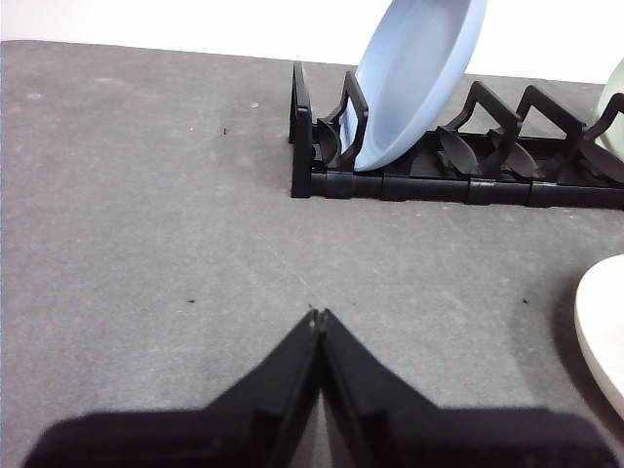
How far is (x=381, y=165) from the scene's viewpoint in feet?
1.168

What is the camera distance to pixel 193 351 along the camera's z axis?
0.244 meters

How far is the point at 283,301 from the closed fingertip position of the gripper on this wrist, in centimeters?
16.0

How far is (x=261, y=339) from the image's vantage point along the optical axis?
25.5 cm

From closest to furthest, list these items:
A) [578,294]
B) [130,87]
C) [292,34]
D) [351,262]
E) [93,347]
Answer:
[93,347] → [578,294] → [351,262] → [130,87] → [292,34]

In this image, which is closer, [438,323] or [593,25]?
[438,323]

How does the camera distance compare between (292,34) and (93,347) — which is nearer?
(93,347)

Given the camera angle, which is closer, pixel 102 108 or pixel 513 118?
pixel 513 118

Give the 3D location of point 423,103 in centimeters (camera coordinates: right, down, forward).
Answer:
(7.2, -9.1, 30.7)

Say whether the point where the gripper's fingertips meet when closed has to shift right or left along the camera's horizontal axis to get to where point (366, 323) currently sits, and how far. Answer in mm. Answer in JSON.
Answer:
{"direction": "right", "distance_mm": 28}

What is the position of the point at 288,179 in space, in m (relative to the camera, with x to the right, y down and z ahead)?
(-0.028, -0.050, 0.403)

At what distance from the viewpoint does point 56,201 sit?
1.112 feet

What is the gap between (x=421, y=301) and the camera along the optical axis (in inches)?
11.58

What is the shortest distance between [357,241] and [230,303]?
0.371ft

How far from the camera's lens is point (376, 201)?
0.389 m

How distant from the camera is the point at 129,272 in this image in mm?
287

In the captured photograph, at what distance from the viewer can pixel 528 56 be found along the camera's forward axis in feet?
2.417

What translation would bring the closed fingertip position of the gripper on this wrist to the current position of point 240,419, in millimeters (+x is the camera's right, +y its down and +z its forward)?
(-11, -6, -67)

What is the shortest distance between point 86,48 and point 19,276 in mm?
484

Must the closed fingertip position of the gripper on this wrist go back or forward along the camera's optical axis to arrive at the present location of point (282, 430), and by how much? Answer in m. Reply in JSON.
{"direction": "back", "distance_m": 0.049}

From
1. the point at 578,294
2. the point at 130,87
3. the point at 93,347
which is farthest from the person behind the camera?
the point at 130,87

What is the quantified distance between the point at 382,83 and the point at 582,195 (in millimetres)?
216

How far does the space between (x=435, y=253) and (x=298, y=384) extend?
26.7 cm

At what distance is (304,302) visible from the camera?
0.925 ft

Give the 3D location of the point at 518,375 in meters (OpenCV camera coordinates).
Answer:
(0.114, 0.081, 0.255)

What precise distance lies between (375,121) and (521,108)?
0.165 m

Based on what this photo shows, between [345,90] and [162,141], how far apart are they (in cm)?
18.6
